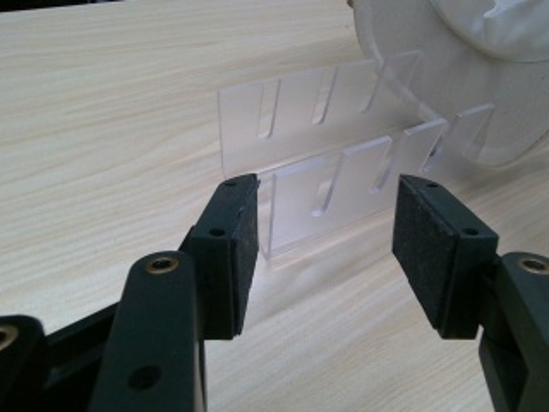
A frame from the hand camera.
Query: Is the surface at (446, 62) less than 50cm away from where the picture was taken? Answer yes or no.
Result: Yes.
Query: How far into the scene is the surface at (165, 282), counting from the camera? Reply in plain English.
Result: About 7.2cm.
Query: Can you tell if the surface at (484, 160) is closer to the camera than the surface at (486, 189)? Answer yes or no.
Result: Yes.
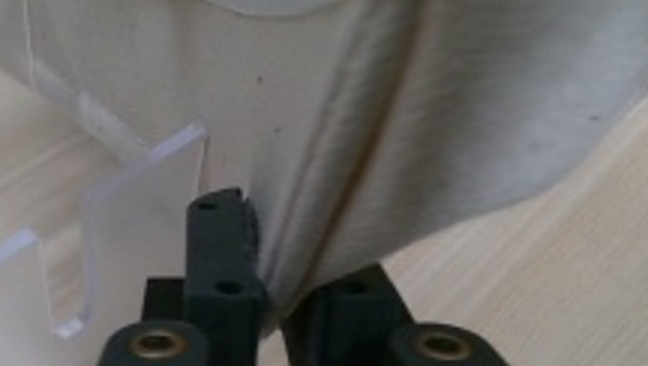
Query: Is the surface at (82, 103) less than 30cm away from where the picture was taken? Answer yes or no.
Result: Yes.
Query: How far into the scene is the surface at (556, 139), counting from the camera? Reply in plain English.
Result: About 7.3cm.
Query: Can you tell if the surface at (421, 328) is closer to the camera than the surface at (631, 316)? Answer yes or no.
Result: Yes.
